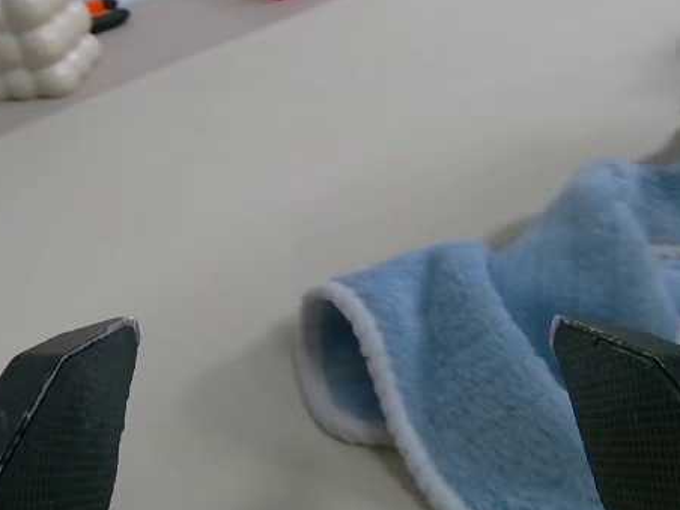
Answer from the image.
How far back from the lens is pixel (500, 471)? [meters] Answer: 0.17 m
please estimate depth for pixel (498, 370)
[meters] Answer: 0.17 m
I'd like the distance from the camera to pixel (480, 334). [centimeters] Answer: 18 cm
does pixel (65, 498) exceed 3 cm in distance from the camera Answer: yep
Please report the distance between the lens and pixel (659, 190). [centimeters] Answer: 27 cm
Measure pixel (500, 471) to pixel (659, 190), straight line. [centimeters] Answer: 17 cm
